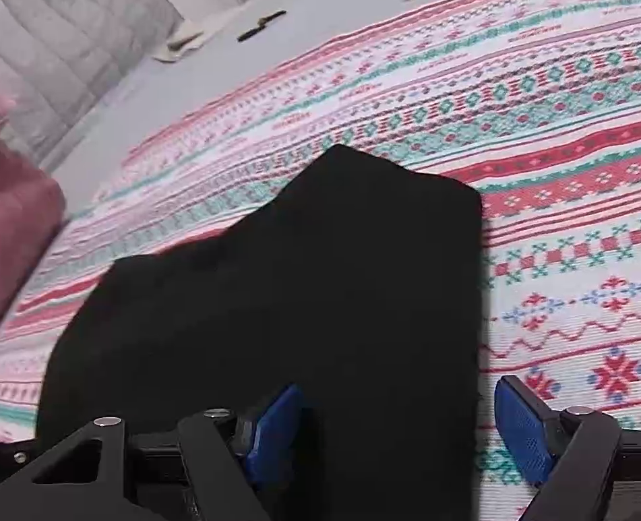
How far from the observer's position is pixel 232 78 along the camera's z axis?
2.294 feet

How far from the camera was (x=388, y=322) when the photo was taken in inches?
6.79

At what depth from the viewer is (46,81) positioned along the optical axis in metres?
1.223

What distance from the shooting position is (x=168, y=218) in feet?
1.404

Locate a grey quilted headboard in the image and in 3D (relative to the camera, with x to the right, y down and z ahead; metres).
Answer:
[34, 29], at (-0.900, -0.684, 1.221)

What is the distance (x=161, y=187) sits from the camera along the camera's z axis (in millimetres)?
510

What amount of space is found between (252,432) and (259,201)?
256mm

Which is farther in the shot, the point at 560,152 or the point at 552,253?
the point at 560,152

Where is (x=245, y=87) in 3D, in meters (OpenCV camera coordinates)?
(-0.099, -0.216, 0.601)

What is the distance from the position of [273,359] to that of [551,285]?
100 millimetres

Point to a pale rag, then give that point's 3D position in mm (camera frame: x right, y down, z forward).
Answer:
(187,39), at (-449, -700, 1457)

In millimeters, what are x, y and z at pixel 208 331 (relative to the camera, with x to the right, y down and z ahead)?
(-46, 28, 199)

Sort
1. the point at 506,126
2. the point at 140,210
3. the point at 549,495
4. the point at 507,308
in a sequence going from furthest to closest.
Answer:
the point at 140,210 > the point at 506,126 > the point at 507,308 > the point at 549,495

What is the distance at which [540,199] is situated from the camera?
186 mm

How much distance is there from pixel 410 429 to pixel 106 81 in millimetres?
1519

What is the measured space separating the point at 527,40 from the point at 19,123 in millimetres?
1318

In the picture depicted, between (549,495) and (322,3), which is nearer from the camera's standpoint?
(549,495)

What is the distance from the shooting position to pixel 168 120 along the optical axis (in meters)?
0.758

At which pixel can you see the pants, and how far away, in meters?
[331,287], 0.201 meters

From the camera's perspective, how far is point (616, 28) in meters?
0.243
